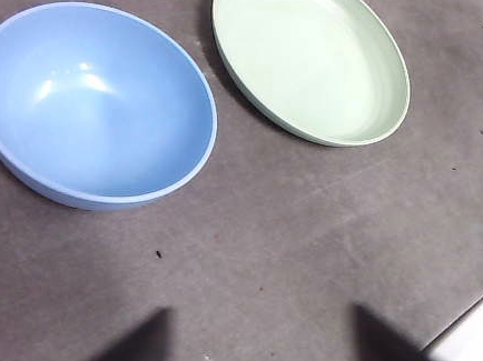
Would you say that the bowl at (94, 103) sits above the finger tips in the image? yes
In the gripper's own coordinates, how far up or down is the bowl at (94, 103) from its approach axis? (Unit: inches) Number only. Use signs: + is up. 0.5
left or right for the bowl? left
